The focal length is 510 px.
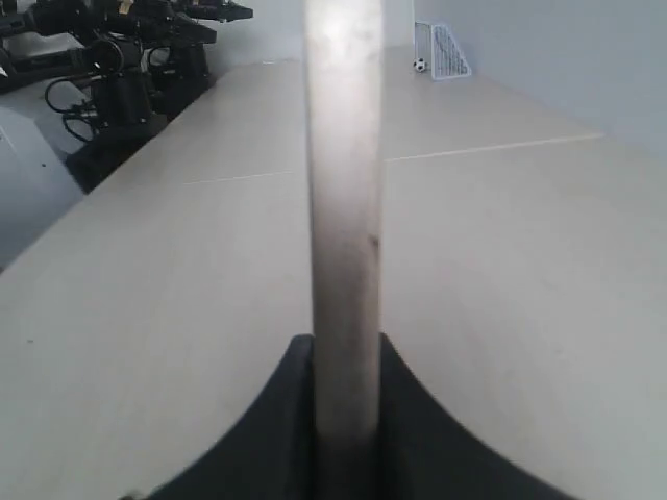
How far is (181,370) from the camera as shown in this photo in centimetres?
34.1

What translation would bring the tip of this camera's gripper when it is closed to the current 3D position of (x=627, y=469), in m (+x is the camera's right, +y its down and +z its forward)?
(0.132, 0.074, 0.113)

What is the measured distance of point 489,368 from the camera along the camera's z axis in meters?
0.305

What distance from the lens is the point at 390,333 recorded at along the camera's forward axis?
34.5 centimetres

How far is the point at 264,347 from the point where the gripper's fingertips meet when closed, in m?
0.240

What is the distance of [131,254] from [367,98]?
0.490 m

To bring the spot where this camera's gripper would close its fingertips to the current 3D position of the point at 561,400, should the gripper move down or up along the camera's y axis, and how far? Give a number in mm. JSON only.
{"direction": "down", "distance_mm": 57}

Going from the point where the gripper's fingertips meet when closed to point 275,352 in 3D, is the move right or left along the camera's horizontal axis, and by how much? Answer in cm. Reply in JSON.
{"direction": "left", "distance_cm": 3.9}

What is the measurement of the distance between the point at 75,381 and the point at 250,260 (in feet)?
0.566

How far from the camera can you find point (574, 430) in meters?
0.257

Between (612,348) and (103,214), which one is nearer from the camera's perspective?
(612,348)

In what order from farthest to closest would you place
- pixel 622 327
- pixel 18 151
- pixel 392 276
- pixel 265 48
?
pixel 265 48 → pixel 18 151 → pixel 392 276 → pixel 622 327

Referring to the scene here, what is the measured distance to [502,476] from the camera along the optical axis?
0.214 feet

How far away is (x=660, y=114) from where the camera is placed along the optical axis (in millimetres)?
552

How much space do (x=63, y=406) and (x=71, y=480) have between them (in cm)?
6.6

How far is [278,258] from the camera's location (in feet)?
1.520

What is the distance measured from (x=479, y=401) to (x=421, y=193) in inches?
12.18

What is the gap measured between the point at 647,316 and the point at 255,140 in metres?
0.652

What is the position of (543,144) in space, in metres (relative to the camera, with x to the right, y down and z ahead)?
(0.269, -0.109, 0.656)

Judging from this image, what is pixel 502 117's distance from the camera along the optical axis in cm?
79.1

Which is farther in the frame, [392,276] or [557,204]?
[557,204]

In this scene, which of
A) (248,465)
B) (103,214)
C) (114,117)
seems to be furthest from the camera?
(114,117)

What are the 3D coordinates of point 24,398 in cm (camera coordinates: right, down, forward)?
(-20.0, 11.0, 33.8)

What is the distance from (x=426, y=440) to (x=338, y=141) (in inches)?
1.77

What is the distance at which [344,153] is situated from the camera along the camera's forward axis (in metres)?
0.071

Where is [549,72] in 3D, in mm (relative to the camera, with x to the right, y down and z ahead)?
(336, -244, 798)

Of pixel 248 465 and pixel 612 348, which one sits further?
pixel 612 348
